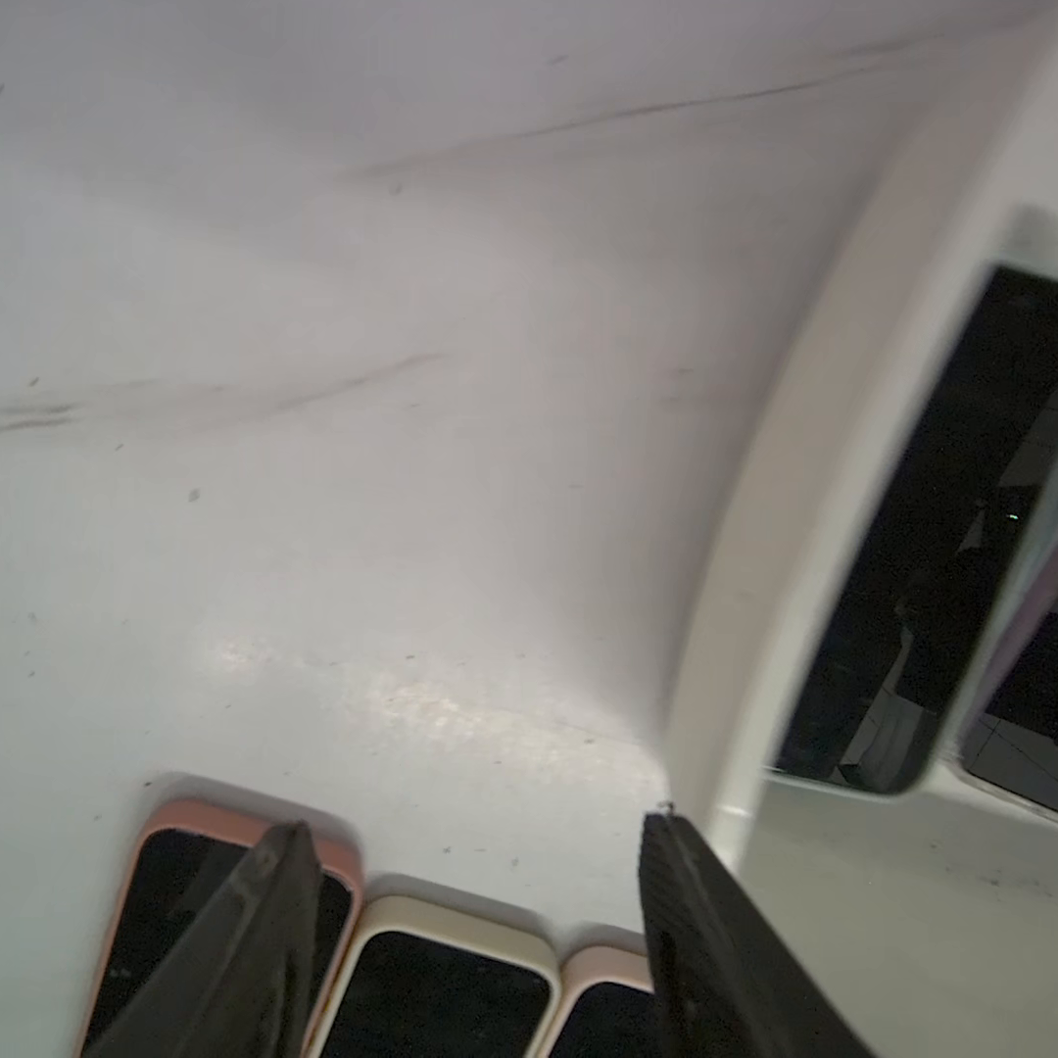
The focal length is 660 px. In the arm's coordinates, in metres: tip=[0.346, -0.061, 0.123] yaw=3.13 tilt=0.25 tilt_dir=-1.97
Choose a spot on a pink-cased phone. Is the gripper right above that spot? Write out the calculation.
Pink-cased phone: at (202, 819)
Where the gripper would land: (417, 560)
Offset right in the image ~ -0.071 m
Offset up in the image ~ -0.078 m
Image right, in the arm's axes = (cos(yaw), sin(yaw)) = (cos(3.13), sin(3.13)) = (-1.000, 0.012)
Image up, in the arm's axes = (-sin(yaw), cos(yaw)) = (-0.012, -1.000)
Move = offset right * image right + offset up * image up = -0.071 * (-1.000, 0.012) + (-0.078) * (-0.012, -1.000) = (0.072, 0.077) m
New position = tip + move = (0.346, -0.061) + (0.072, 0.077) = (0.418, 0.016) m
Length of the move = sqrt(0.072**2 + 0.077**2) = 0.105 m
Lined up (within 0.02 m)? 0.105 >= 0.02, so no
